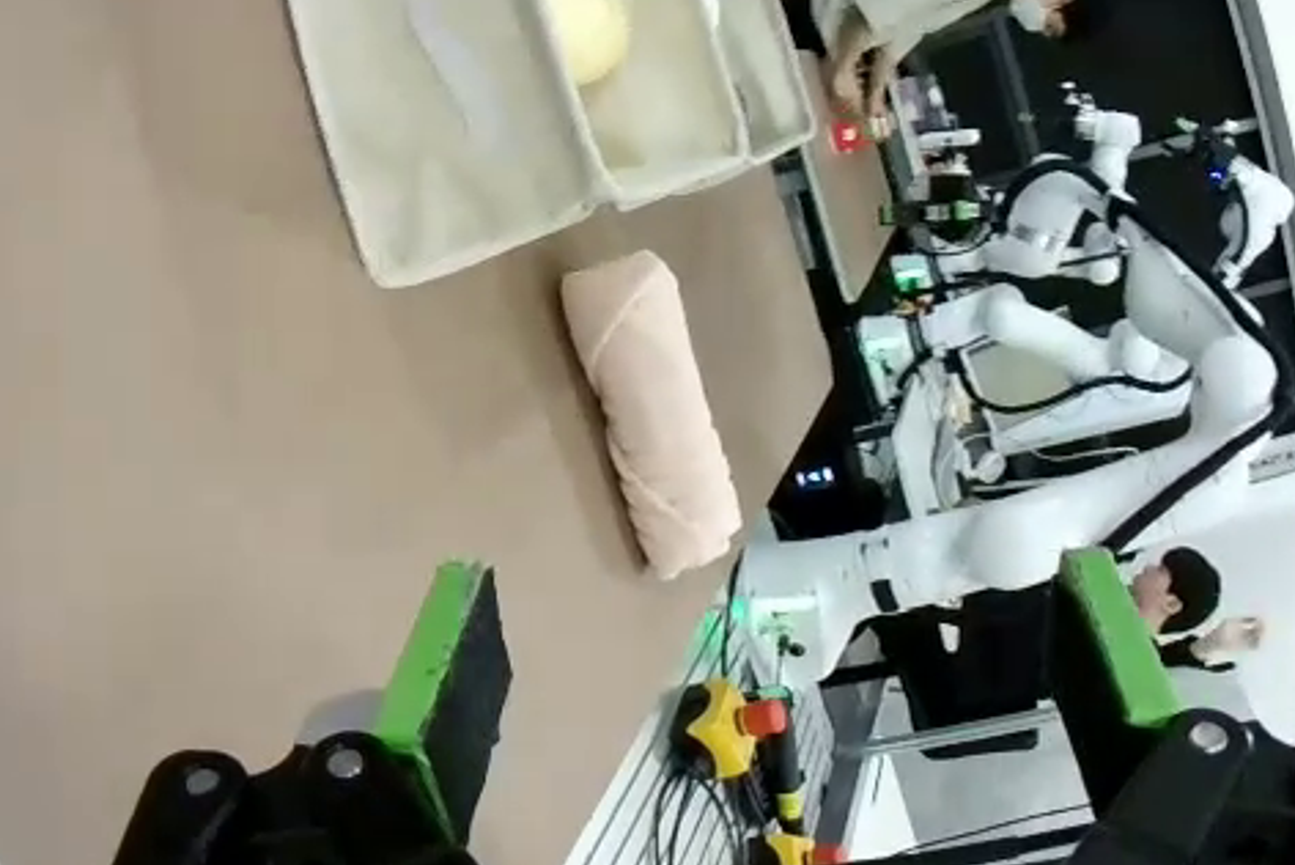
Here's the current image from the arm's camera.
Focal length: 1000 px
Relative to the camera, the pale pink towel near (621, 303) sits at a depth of 61.7 cm.
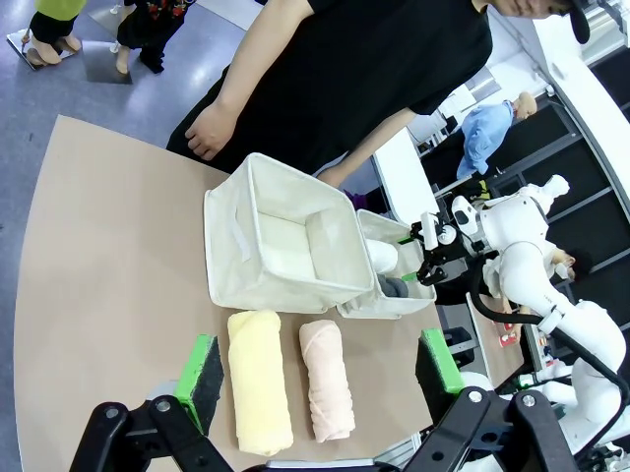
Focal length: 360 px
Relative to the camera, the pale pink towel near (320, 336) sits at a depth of 60.3 cm.
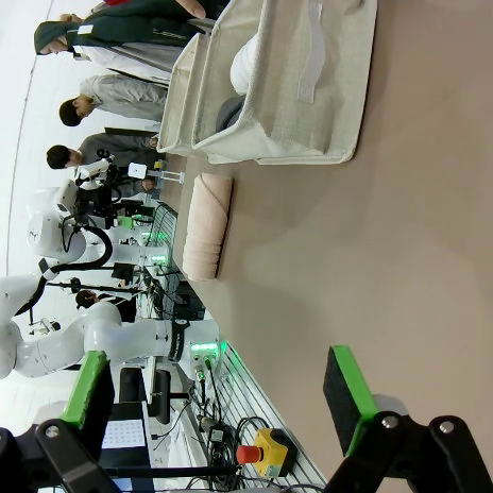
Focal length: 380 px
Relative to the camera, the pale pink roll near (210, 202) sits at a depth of 72.4 cm.
